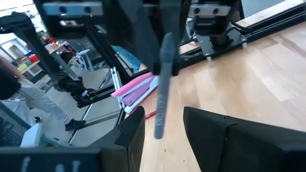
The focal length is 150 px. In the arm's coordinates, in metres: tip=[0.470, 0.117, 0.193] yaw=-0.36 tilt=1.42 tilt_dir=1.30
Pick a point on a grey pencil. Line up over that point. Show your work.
Grey pencil: at (162, 86)
Where the gripper would land: (168, 110)
Offset right in the image ~ 0.006 m (measured parallel to the ground, though from here the point appears left of the landing spot)
Offset up in the image ~ -0.003 m
Image right, in the arm's axes = (cos(yaw), sin(yaw)) = (cos(-0.36), sin(-0.36)) = (0.936, -0.352)
Image up, in the arm's axes = (-sin(yaw), cos(yaw)) = (0.352, 0.936)
Move = offset right * image right + offset up * image up = 0.006 * (0.936, -0.352) + (-0.003) * (0.352, 0.936) = (0.005, -0.005) m
Goal = tip + move = (0.470, 0.117) + (0.005, -0.005) = (0.475, 0.112) m
Distance to move = sqrt(0.005**2 + (-0.005)**2) = 0.007 m
Already lined up (within 0.02 m)? 0.007 < 0.02, so yes
